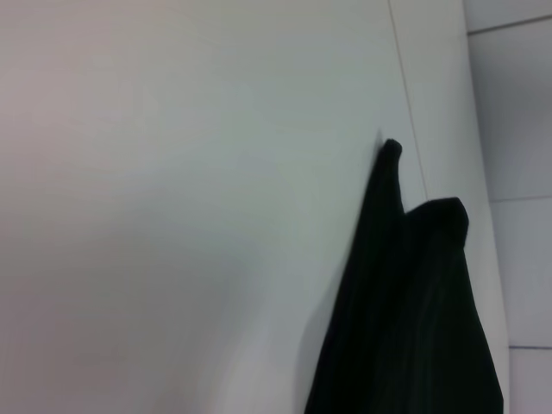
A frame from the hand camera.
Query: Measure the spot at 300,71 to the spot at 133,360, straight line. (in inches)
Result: 6.0
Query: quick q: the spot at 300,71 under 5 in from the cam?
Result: No
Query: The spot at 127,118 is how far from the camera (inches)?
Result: 5.1
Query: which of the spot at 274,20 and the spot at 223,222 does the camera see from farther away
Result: spot at 274,20
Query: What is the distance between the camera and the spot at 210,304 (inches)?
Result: 6.1
